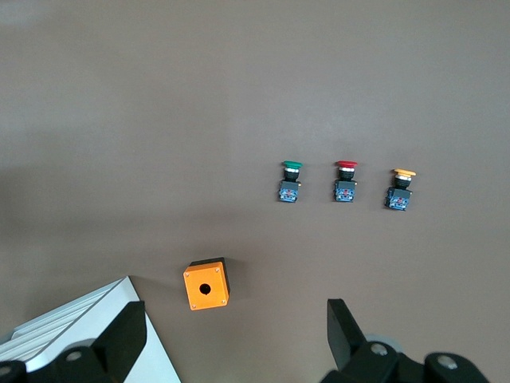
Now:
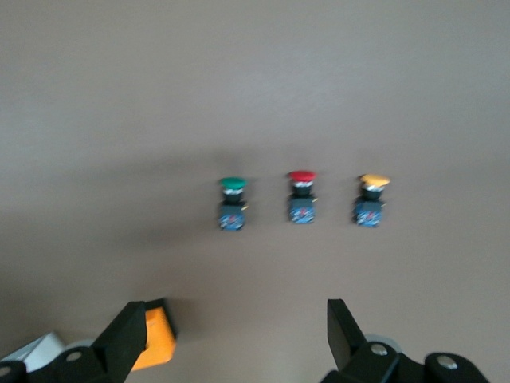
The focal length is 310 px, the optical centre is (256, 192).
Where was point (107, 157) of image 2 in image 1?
[198, 136]
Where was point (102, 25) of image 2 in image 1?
[210, 41]
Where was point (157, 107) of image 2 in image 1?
[241, 102]
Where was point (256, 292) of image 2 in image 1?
[300, 260]
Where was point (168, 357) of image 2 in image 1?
[224, 303]
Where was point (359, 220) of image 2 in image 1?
[391, 204]
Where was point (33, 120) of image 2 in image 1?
[148, 103]
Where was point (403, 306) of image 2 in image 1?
[424, 286]
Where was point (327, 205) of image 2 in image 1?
[364, 191]
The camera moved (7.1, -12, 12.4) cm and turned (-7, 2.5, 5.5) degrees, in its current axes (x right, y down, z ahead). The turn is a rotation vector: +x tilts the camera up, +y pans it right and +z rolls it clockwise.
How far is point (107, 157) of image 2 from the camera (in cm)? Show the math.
Same point in image 1: (198, 136)
Lens distortion: small
Corrected for the turn = (198, 136) rotated by (7, -2.5, -5.5) degrees = (175, 102)
Shift in x = 175 - 107 = 68 px
Pixels from centre = 175 - 256 = -81 px
Depth = (focal length * move right - pixels from centre * move ahead) / shift = (310 * 7.1 - (-81) * 12.4) / 68 = (2201 - (-1004.4)) / 68 = 3205.4 / 68 = 47.1 cm
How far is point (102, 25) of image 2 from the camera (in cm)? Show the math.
Same point in image 1: (210, 41)
Lens distortion: small
Corrected for the turn = (210, 41) rotated by (7, -2.5, -5.5) degrees = (175, -4)
Shift in x = 175 - 102 = 73 px
Pixels from centre = 175 - 256 = -81 px
Depth = (focal length * move right - pixels from centre * move ahead) / shift = (310 * 7.1 - (-81) * 12.4) / 73 = (2201 - (-1004.4)) / 73 = 3205.4 / 73 = 43.9 cm
